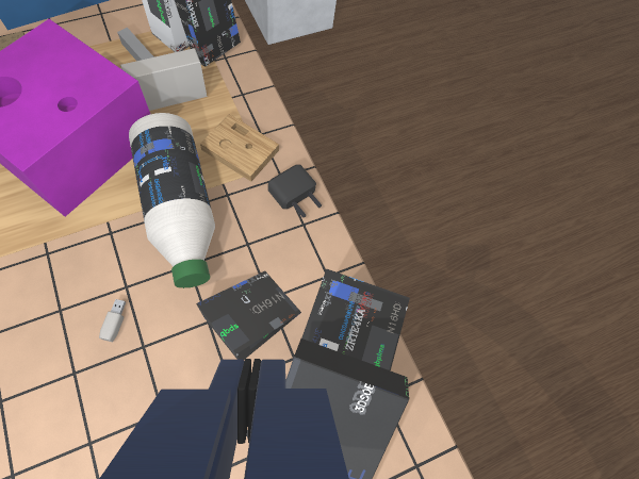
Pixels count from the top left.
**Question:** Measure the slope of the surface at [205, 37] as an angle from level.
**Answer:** 79°

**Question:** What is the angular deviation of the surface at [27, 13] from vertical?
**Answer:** 0°

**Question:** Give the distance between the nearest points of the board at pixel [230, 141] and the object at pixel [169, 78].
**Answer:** 41 mm

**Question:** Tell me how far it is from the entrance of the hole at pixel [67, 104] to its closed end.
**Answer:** 10 mm

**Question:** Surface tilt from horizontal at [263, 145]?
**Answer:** 0°

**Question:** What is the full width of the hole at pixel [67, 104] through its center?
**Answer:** 16 mm

